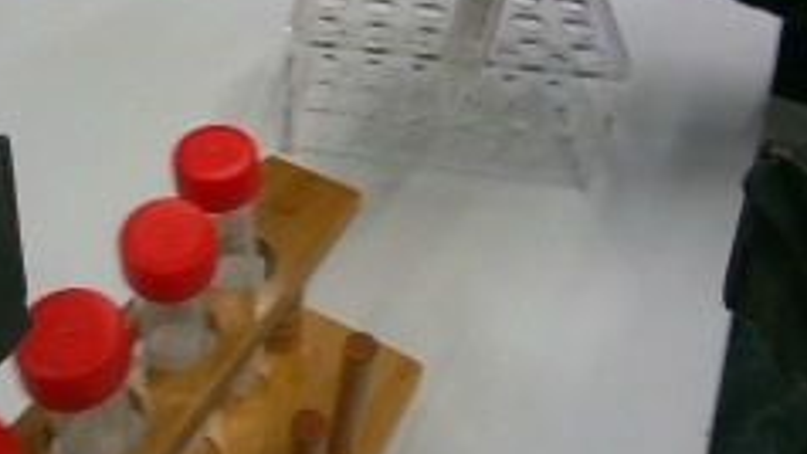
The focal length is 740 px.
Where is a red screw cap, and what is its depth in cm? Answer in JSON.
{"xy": [218, 160], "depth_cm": 17.4}
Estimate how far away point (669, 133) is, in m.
0.407
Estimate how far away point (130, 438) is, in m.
0.162
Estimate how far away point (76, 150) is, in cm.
37.3
